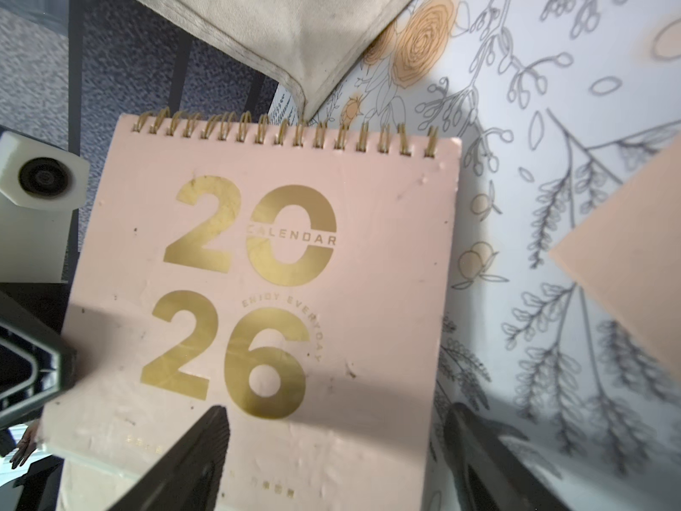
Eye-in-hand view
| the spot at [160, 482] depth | 62 mm |
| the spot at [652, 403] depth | 65 mm |
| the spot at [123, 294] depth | 110 mm |
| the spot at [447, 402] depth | 104 mm |
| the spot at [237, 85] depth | 364 mm |
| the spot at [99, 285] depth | 112 mm |
